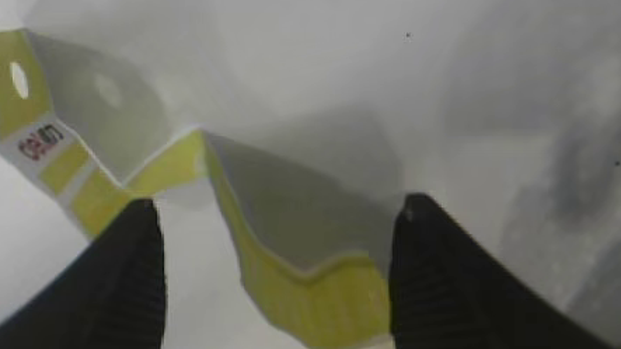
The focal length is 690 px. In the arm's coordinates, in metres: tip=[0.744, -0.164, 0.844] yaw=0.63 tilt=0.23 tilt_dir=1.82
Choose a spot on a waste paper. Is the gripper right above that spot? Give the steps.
Waste paper: pixel (181, 184)
Spot straight below the gripper: (254, 137)
Error right in the image ≈ -0.018 m
Error up in the image ≈ -0.011 m
Image right, in the arm's axes = (cos(yaw), sin(yaw)) = (cos(0.63), sin(0.63)) = (0.808, 0.589)
Image up, in the arm's axes = (-sin(yaw), cos(yaw)) = (-0.589, 0.808)
Move = error right · image right + error up · image up = -0.018 · (0.808, 0.589) + (-0.011) · (-0.589, 0.808) = (-0.008, -0.019) m
New position = tip + move = (0.744, -0.164) + (-0.008, -0.019) = (0.736, -0.183) m
Distance to move = √((-0.008)² + (-0.019)²) = 0.021 m
Lined up (within 0.02 m)? 0.021 ≥ 0.02, so no
